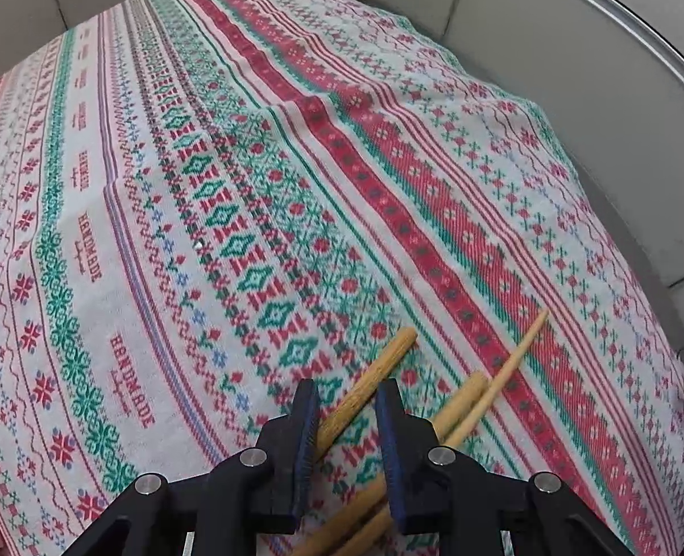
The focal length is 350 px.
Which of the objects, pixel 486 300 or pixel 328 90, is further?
pixel 328 90

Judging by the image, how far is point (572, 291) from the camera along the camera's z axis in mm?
155

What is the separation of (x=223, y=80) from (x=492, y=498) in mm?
258

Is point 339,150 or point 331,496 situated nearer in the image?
point 331,496

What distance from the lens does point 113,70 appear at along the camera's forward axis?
0.213 metres

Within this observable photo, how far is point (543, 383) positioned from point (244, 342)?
13.2cm

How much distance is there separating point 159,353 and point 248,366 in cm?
3.8

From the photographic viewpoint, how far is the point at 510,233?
0.163 metres

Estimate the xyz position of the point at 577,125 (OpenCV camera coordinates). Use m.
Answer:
(0.444, -0.300, 0.508)

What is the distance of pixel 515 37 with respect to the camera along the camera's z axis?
51.5 cm

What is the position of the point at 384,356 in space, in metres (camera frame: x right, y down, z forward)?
(0.016, 0.030, 0.133)

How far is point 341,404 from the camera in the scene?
124 millimetres

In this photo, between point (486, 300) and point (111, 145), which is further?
point (111, 145)

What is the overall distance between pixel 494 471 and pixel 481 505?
3.02 inches

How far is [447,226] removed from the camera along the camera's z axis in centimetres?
16.2

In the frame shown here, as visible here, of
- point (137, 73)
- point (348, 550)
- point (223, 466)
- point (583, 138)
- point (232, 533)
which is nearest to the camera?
point (232, 533)

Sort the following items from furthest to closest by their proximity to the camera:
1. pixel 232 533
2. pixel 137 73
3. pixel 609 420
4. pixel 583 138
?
pixel 583 138, pixel 137 73, pixel 609 420, pixel 232 533

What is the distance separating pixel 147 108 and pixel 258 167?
11.2 cm

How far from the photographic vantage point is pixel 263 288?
0.139 meters

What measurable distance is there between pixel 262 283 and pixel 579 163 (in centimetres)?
68.5

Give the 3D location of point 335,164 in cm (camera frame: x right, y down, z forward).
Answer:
(-0.4, -5.7, 17.0)

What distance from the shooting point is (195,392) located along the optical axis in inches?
4.75

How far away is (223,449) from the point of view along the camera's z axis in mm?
113
